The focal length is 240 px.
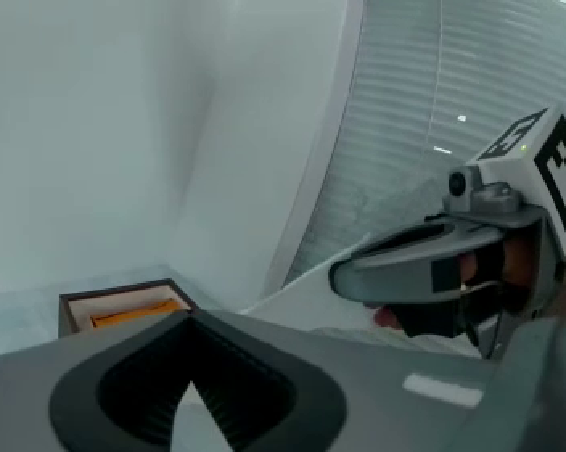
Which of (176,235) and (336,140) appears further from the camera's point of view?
(176,235)

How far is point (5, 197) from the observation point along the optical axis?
206 mm

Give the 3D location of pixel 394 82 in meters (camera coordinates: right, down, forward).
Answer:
(0.228, -0.258, 0.429)

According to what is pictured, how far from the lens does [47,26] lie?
16.4 centimetres

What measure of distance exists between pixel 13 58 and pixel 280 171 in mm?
507

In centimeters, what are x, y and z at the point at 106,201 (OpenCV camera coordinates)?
(-33.9, -4.2, 38.7)

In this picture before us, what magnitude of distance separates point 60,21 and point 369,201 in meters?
0.604

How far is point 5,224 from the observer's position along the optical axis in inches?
8.58

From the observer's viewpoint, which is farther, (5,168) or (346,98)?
(346,98)

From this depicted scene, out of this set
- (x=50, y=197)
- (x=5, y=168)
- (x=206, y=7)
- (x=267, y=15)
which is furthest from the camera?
(x=267, y=15)

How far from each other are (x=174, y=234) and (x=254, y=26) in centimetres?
57.6

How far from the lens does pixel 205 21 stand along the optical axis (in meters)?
0.420

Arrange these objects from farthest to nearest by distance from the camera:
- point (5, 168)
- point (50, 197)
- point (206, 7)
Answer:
point (206, 7), point (50, 197), point (5, 168)

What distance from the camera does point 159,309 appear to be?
35.7 cm

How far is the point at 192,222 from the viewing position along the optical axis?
58.6 cm

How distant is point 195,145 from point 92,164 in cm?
27.0

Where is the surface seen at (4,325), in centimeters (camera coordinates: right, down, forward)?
(-40.1, 17.8, 20.1)

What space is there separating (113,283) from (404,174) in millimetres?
626

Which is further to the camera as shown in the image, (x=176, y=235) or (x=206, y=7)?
(x=176, y=235)

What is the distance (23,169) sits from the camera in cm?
22.0

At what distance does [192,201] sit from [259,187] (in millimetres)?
191

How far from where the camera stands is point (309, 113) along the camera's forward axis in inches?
18.49

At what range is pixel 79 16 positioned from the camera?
0.199 m
